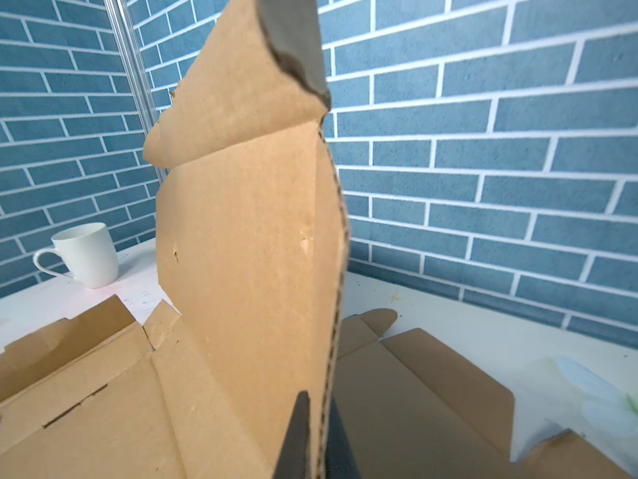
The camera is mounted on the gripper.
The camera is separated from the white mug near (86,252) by 480 mm.
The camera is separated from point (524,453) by 225 mm.
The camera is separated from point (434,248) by 433 mm.
